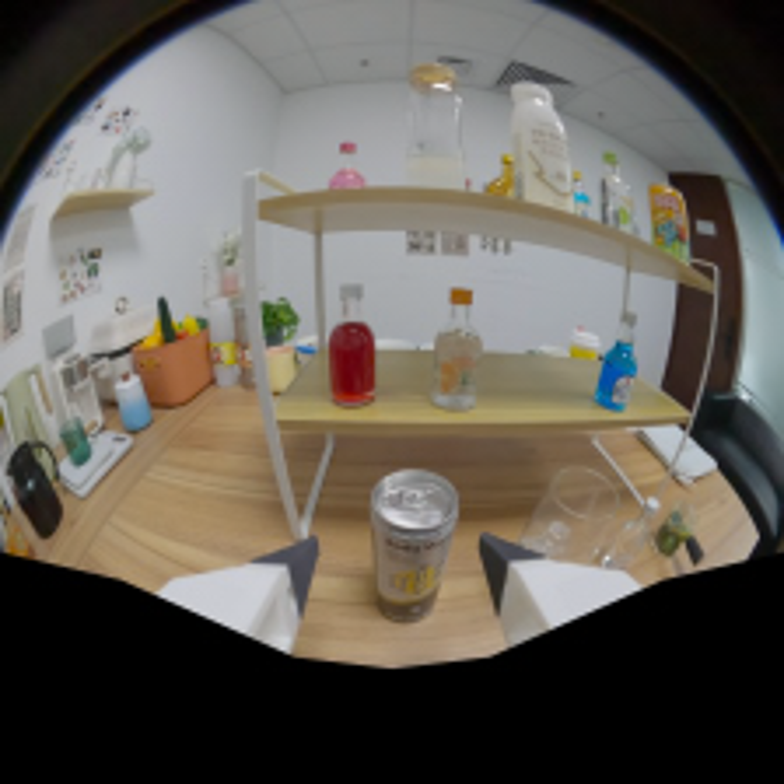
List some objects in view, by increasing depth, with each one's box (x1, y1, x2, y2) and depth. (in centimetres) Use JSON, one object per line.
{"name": "silver beverage can", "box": [371, 469, 458, 623], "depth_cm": 16.6}
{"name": "clear glass cup", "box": [522, 466, 620, 564], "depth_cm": 21.5}
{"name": "clear bottle with orange cap", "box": [430, 287, 483, 410], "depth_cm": 22.9}
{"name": "red liquid bottle", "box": [329, 284, 374, 406], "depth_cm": 23.3}
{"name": "blue liquid bottle", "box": [595, 312, 637, 410], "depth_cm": 23.4}
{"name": "pink bottle", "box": [329, 144, 364, 189], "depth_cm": 26.1}
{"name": "wooden two-tier shelf", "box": [242, 172, 714, 536], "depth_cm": 28.4}
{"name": "orange basket", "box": [133, 329, 214, 406], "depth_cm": 54.6}
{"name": "white bottle", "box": [210, 298, 238, 385], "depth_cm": 61.7}
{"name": "green potted plant", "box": [262, 298, 301, 346], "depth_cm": 132.4}

